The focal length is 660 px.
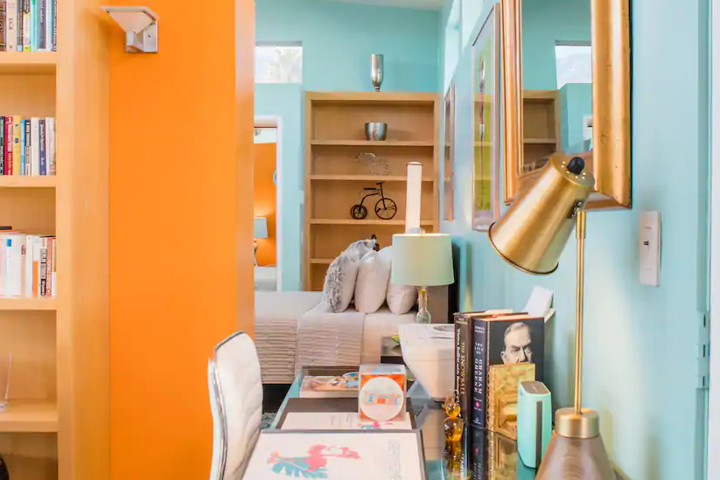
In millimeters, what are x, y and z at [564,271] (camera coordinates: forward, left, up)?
(1635, -501, -77)

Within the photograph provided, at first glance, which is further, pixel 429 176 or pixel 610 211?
pixel 429 176

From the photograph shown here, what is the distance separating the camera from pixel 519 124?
1855 mm

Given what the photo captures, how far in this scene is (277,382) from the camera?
3953 millimetres

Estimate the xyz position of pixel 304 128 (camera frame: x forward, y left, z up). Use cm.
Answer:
(630, 53, 106)

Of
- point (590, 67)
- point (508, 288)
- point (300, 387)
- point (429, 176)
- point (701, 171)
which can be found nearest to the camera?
point (701, 171)

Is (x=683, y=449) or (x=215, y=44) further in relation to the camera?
(x=215, y=44)

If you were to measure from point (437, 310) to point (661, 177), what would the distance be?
9.27 feet

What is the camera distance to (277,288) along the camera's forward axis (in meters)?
6.36

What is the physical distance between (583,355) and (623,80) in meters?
0.62

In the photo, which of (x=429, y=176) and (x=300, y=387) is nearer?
(x=300, y=387)

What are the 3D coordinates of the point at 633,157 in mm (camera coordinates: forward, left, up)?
(1203, -493, 148)

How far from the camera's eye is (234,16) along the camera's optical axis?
2637 millimetres

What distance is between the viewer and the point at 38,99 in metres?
2.59

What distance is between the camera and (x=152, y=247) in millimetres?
2643

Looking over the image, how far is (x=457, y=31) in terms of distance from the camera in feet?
16.1

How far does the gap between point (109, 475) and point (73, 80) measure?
1.54m

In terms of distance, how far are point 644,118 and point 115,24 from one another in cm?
218

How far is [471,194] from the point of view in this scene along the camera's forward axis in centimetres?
324

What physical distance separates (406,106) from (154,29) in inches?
165

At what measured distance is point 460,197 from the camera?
3805 millimetres

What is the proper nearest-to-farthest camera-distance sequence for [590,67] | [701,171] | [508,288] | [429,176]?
[701,171]
[590,67]
[508,288]
[429,176]

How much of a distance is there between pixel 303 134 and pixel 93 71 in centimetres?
390
